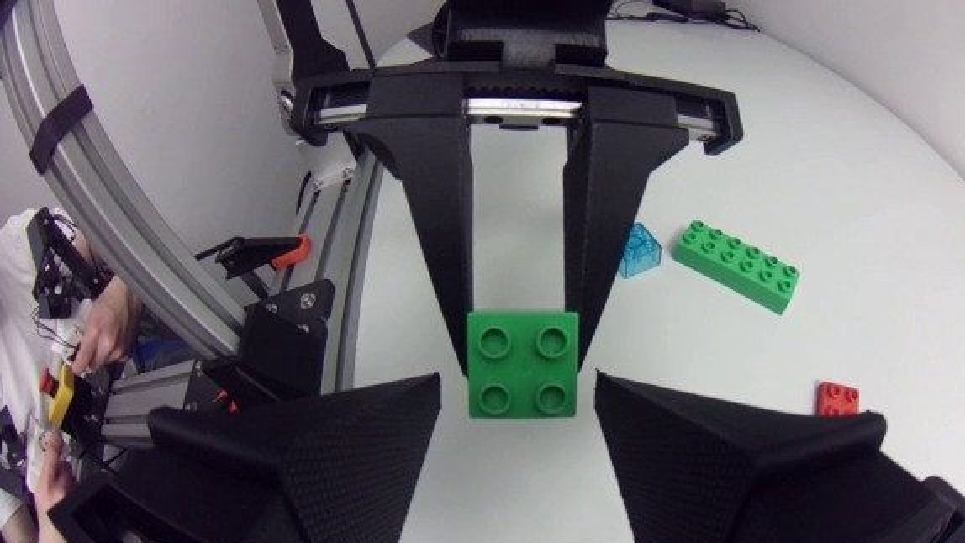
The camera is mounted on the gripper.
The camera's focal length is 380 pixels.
**Is the 3 inches finger gap wide enough to fit the green brick at 522,342? Format: JSON**
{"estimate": true}

**Work out the camera-relative left/right, up/down and forward/back move that takes the blue brick at 641,259 to the spot where the green brick at 522,342 is. Answer in inches. Positive means right and up and forward. Format: JSON**
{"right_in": -3.3, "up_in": -1.3, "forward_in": -6.3}

